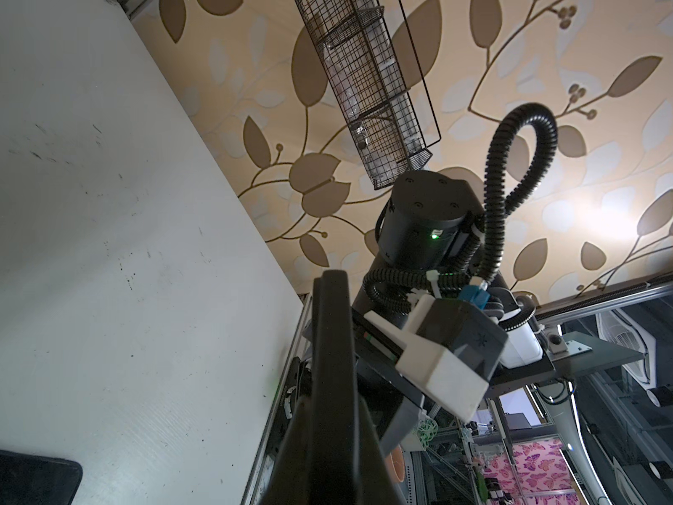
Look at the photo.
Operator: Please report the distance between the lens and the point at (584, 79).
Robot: about 0.545 m
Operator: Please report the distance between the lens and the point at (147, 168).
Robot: about 0.449 m
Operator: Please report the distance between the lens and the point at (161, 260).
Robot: about 0.418 m
